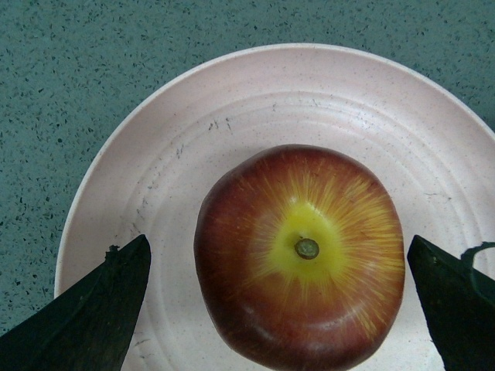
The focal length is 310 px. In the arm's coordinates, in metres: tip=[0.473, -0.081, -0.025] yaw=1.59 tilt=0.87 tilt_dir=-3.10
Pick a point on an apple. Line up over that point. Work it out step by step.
Apple: pixel (299, 245)
Spot straight below the gripper: (278, 246)
Offset right in the image: about 0.005 m
Offset up in the image: about -0.002 m
Image right, in the arm's axes = (cos(yaw), sin(yaw)) = (cos(1.59), sin(1.59)) = (-0.019, 1.000)
Image up, in the arm's axes = (-sin(yaw), cos(yaw)) = (-1.000, -0.019)
Move = offset right * image right + offset up * image up = 0.005 * (-0.019, 1.000) + (-0.002) * (-1.000, -0.019) = (0.002, 0.005) m
New position = tip + move = (0.473, -0.081) + (0.002, 0.005) = (0.475, -0.076) m
Length of the move = sqrt(0.002^2 + 0.005^2) = 0.005 m
Lined up to begin with (within 0.02 m)? 0.005 < 0.02, so yes
